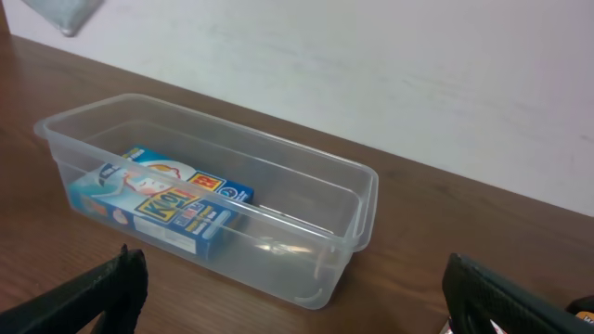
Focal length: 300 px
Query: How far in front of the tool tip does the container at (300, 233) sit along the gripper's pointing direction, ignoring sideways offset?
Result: 11.2 cm.
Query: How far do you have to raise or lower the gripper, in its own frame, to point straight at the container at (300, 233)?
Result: Down by 6.8 cm.
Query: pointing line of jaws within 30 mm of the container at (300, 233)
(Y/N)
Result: N.
